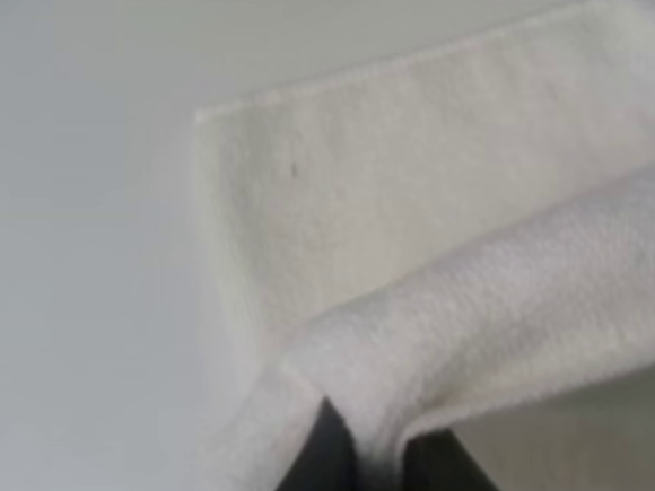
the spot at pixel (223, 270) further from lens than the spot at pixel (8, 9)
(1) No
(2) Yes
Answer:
(1)
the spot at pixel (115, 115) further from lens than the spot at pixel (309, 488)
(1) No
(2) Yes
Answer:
(2)
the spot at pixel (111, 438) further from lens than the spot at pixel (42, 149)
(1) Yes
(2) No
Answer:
(2)
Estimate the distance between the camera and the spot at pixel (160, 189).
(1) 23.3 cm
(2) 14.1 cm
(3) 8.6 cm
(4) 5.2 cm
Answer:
(1)
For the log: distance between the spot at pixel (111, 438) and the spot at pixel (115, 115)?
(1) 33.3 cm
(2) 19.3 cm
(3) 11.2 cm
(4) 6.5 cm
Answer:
(3)
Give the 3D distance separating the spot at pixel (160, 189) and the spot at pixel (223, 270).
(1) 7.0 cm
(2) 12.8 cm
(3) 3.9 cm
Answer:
(3)
